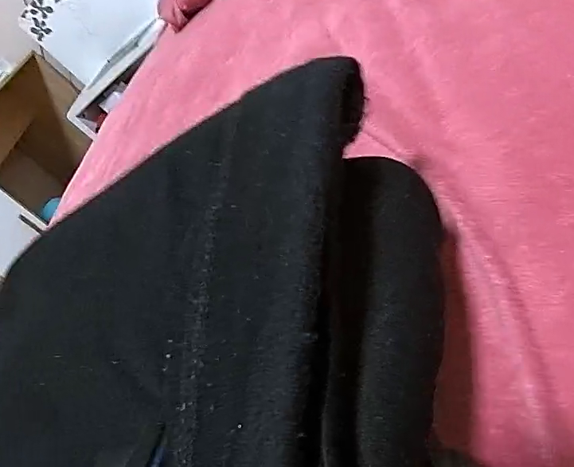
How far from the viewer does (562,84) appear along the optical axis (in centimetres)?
15.6

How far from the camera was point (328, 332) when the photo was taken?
0.106 m

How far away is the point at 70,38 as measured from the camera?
1.642 metres

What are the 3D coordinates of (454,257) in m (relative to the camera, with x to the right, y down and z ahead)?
(0.050, 0.007, 0.142)

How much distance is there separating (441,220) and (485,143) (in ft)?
0.127

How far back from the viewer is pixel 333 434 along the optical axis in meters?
0.090

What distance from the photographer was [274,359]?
0.100 m

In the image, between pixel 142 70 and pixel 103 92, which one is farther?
pixel 103 92

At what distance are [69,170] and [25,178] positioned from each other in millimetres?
227

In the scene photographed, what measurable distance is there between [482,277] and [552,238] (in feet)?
0.077

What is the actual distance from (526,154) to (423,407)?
0.096m

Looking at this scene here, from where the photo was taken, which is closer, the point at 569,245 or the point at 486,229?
the point at 569,245

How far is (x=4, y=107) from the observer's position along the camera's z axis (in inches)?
68.47

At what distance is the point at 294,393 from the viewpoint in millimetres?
93

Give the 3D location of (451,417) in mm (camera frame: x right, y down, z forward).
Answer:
(41, 45, 110)

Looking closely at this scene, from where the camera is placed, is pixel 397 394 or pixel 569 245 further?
pixel 569 245

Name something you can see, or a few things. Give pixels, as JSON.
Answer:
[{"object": "pants", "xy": [212, 239]}]

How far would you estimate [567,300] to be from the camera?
4.31 inches
